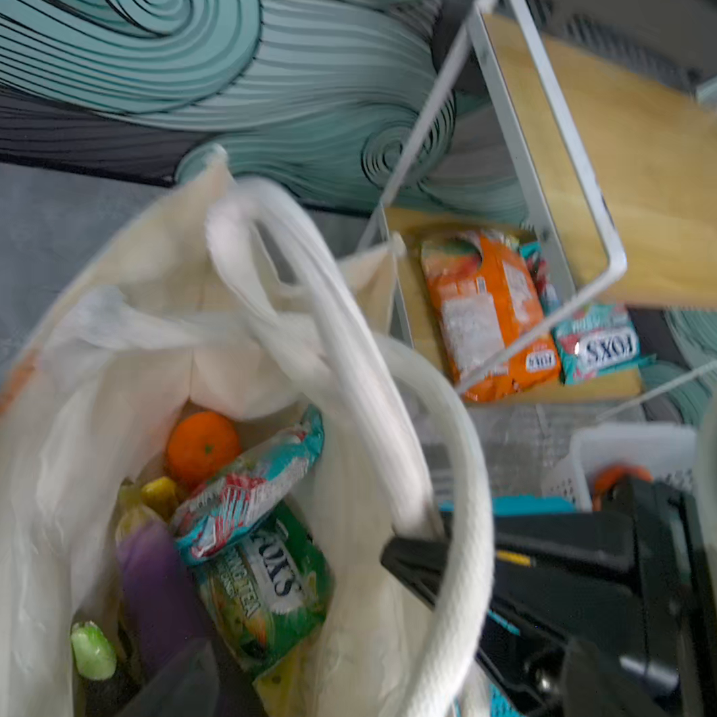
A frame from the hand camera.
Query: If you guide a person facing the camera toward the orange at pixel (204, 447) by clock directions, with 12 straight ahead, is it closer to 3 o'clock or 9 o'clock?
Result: 3 o'clock.
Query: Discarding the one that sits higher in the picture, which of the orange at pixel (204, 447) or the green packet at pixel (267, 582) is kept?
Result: The green packet.
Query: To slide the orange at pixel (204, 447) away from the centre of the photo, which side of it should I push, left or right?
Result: Right.
